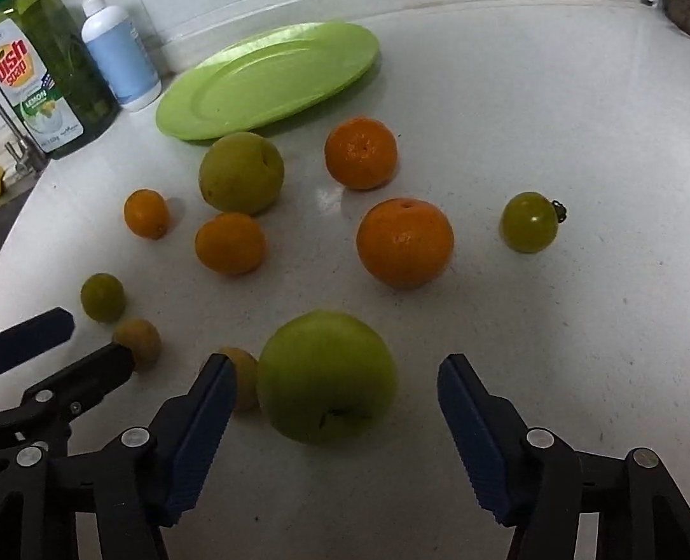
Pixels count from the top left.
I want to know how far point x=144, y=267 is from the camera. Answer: 23.2 cm
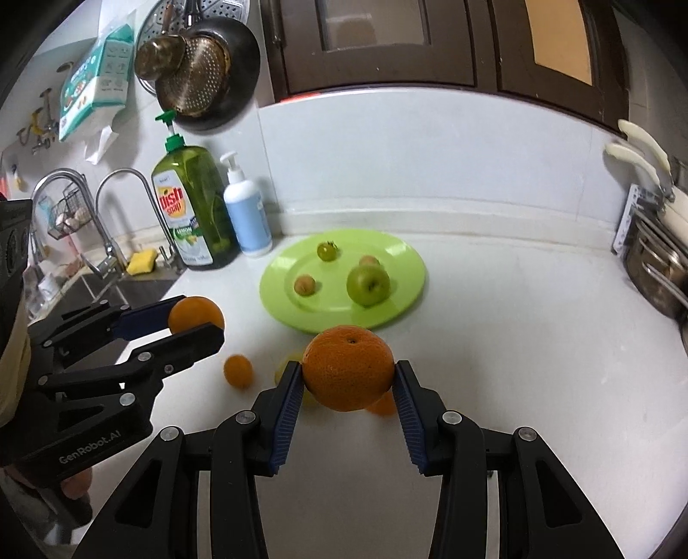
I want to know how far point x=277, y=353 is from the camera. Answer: 28.3 cm
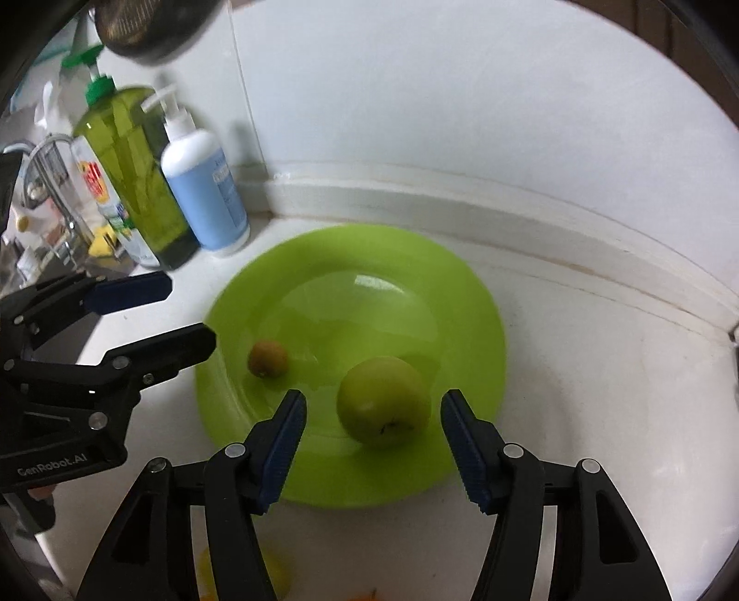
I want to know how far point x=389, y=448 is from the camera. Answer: 14.9 cm
